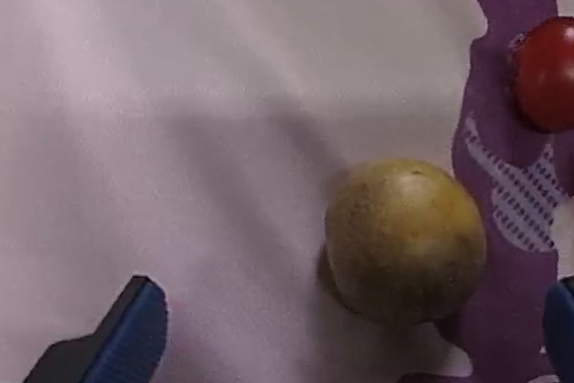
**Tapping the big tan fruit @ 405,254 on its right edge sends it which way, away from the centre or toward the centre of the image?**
toward the centre

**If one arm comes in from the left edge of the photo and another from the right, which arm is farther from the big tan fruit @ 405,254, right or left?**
left

